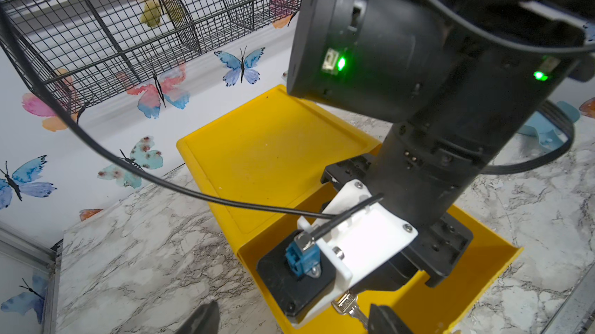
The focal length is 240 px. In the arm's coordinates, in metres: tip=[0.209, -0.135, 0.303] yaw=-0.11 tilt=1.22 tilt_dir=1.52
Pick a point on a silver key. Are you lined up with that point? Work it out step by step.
Silver key: at (347, 306)
Where the gripper would land, going straight down: (294, 317)
Error right in the image ≈ 0.026 m
Error up in the image ≈ 0.027 m
Image right, in the arm's axes = (cos(yaw), sin(yaw)) = (cos(-0.11), sin(-0.11)) = (0.994, -0.110)
Image up, in the arm's axes = (-sin(yaw), cos(yaw)) = (0.110, 0.994)
Move = error right × image right + error up × image up = 0.026 × (0.994, -0.110) + 0.027 × (0.110, 0.994) = (0.029, 0.024) m
Goal = tip + move = (0.209, -0.135) + (0.029, 0.024) = (0.238, -0.111) m
Length of the move = √(0.029² + 0.024²) = 0.038 m
Lined up (within 0.02 m)? 0.038 ≥ 0.02, so no
